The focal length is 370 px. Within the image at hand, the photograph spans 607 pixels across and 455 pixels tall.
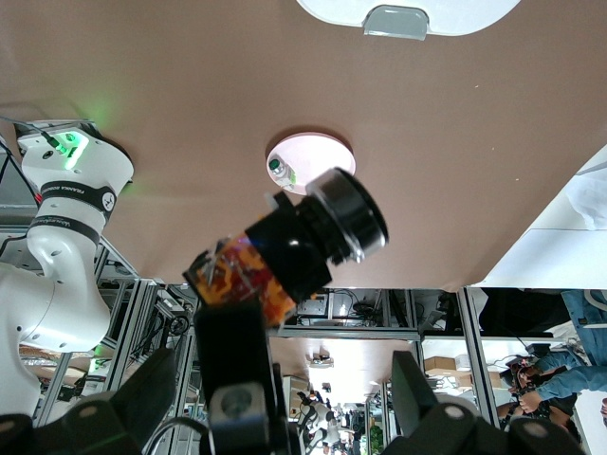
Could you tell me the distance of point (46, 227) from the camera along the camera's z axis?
2.064 feet

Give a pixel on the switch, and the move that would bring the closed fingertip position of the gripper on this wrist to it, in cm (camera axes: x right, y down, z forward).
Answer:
(277, 165), offset (-5.1, -20.1, 61.0)

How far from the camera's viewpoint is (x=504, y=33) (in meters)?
0.533

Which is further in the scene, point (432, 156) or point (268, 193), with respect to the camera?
point (268, 193)

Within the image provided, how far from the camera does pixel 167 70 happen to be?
0.601 m

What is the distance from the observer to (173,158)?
0.782 m

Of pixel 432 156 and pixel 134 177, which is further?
pixel 134 177

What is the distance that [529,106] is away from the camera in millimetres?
640

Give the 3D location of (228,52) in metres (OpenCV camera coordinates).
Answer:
(-0.123, -0.280, 0.572)

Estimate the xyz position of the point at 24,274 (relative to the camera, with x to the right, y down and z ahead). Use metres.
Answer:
(-0.432, 0.066, 0.557)

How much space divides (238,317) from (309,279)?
2.45 inches

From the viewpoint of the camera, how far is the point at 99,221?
2.280 feet

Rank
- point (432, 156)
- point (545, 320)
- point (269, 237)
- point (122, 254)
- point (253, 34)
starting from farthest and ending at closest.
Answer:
1. point (545, 320)
2. point (122, 254)
3. point (432, 156)
4. point (253, 34)
5. point (269, 237)

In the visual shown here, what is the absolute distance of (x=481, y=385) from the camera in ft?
3.763

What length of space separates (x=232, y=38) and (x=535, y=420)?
595mm

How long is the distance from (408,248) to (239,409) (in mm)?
949

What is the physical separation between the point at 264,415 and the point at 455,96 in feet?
2.008

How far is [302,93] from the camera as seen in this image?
2.077 feet
